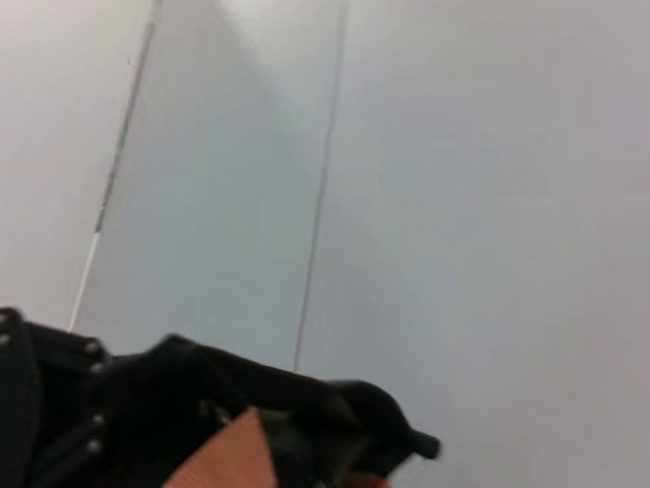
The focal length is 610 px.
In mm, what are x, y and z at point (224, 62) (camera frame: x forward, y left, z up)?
(856, 148, 253)

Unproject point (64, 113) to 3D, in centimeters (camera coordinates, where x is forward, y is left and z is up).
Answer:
(85.1, 36.6, 18.1)

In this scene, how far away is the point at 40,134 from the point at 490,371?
2.123ft

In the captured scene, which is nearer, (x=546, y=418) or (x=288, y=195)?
(x=546, y=418)

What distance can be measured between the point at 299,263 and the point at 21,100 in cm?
43.5

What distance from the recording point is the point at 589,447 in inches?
19.38

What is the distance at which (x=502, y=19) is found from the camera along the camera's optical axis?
2.127 ft

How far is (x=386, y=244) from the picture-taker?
64.8 cm

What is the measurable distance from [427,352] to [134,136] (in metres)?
0.556

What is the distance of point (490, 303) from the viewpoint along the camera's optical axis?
1.873 ft

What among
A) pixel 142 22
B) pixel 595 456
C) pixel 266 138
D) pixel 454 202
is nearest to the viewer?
pixel 595 456

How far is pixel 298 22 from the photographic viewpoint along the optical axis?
0.808 m

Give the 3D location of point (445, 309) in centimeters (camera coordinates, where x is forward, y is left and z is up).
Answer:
(59.2, -10.9, -6.2)

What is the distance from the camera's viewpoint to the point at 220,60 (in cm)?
86.2

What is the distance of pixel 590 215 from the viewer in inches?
21.46

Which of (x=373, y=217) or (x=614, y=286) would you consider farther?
(x=373, y=217)

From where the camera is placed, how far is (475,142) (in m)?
0.627

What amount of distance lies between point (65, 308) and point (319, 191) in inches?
15.59

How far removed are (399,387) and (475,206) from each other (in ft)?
0.628

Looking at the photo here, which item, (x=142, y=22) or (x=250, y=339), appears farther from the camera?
(x=142, y=22)

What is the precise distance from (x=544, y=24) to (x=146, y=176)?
54.5cm

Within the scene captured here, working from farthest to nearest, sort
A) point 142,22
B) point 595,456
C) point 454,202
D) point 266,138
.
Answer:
1. point 142,22
2. point 266,138
3. point 454,202
4. point 595,456

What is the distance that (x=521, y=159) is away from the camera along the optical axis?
595mm
